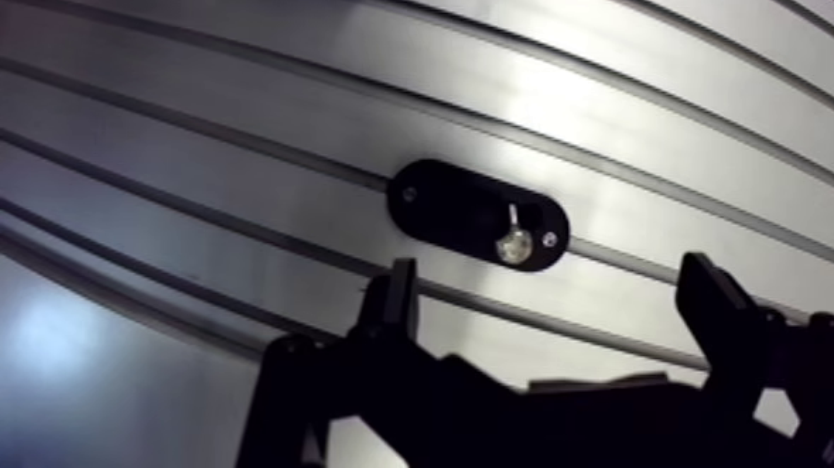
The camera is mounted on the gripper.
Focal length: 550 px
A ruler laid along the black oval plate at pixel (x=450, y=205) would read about 11cm.
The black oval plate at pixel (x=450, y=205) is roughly 4cm across.
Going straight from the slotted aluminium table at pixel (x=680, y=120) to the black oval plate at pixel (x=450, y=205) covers 15cm.
